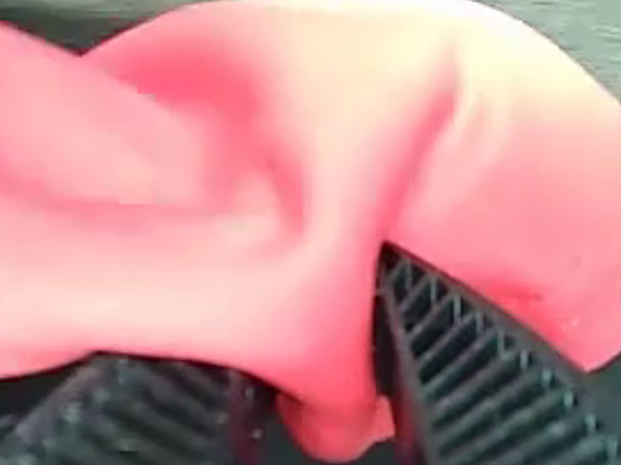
what is distance of pixel [161, 305] to the camera
[a] 2.7 centimetres
[b] 5.5 centimetres
[c] 11.4 centimetres
-> [c]
Please determine how far apart pixel [415, 326] and pixel [145, 344] are.
[a] 3.0 centimetres
[b] 6.1 centimetres
[c] 12.4 centimetres
[d] 1.5 centimetres
-> [a]
What is the distance between the camera and pixel [415, 326]?
[a] 20.3 centimetres
[b] 12.0 centimetres
-> [b]
distance camera pixel [525, 399]
[a] 10.4 centimetres
[b] 5.5 centimetres
[c] 19.5 centimetres
-> [a]
What's the camera's distance to pixel [386, 360]?
[a] 3.2 centimetres
[b] 6.2 centimetres
[c] 24.0 centimetres
[d] 12.2 centimetres
-> [d]
If I'm looking through this camera, how far away is pixel [447, 324]?
[a] 47.5 centimetres
[b] 95.2 centimetres
[c] 11.8 centimetres
[d] 23.7 centimetres
-> [c]
